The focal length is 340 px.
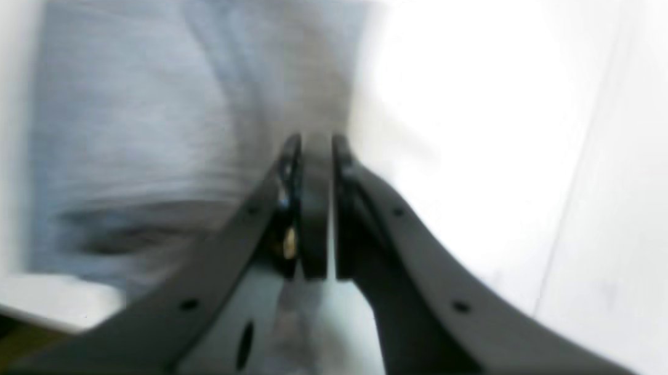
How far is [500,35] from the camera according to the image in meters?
0.181

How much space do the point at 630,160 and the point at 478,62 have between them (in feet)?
0.311

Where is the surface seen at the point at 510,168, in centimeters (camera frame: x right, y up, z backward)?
(9.8, 1.1, -19.1)

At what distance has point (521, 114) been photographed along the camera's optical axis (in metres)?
0.186

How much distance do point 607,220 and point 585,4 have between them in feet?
0.376

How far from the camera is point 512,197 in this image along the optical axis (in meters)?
0.194

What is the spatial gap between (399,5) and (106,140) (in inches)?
8.22

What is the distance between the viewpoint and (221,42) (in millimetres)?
202

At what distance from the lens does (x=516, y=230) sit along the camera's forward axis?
197 mm

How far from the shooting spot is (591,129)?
0.181 metres

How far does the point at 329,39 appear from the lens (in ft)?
0.635

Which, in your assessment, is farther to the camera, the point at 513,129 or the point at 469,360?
the point at 513,129

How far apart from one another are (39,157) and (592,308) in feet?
1.255

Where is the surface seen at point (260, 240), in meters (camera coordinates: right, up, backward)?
(-0.016, -0.012, -0.075)

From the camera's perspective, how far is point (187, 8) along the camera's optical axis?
0.658 ft

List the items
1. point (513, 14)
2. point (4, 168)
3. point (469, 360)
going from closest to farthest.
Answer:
point (469, 360) → point (513, 14) → point (4, 168)

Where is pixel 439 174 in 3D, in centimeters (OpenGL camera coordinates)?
(6.1, 0.7, -19.8)

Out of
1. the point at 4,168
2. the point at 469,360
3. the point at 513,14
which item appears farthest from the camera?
the point at 4,168

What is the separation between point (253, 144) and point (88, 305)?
0.200 meters

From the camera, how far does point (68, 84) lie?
0.224m

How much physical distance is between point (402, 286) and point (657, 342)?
0.741 ft

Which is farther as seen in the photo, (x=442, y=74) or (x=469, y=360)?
(x=442, y=74)
